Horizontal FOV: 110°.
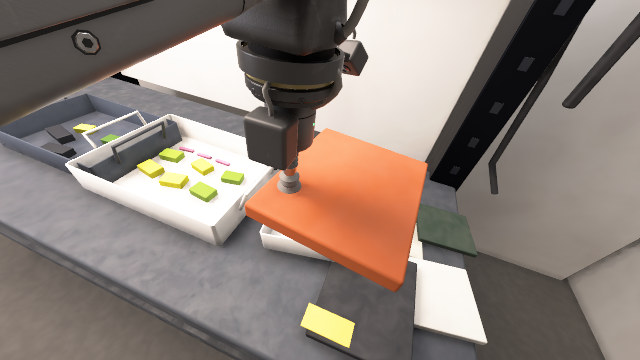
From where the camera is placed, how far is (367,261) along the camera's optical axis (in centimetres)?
17.9

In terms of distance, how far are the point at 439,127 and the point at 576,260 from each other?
1488mm

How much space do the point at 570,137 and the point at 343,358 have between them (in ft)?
4.683

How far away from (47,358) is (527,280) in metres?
2.737

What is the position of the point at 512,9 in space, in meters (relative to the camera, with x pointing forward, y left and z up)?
(0.681, -0.578, 0.512)

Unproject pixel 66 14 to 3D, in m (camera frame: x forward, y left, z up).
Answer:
(0.039, 0.044, 0.028)

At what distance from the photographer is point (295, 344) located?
0.489 meters

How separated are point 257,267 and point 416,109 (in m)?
0.828

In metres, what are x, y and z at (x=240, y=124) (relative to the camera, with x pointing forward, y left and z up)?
(1.126, 0.395, 0.276)

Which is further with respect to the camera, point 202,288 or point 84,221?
point 84,221

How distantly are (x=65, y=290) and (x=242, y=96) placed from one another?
4.669 ft

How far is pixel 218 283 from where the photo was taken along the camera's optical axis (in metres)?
0.563

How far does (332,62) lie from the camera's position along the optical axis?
133 mm

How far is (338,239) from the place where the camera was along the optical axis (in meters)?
0.191

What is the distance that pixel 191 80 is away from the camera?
1237 mm

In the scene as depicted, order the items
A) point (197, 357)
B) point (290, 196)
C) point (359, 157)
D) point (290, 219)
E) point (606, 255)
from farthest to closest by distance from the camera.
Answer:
1. point (606, 255)
2. point (197, 357)
3. point (359, 157)
4. point (290, 196)
5. point (290, 219)

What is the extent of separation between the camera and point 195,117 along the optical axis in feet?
3.702

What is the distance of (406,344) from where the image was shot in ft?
1.553

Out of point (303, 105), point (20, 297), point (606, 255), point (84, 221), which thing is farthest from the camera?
point (606, 255)

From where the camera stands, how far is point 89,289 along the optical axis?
4.085ft

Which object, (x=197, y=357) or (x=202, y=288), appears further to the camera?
(x=197, y=357)

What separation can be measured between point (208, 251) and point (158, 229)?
172mm

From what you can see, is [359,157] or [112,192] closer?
[359,157]
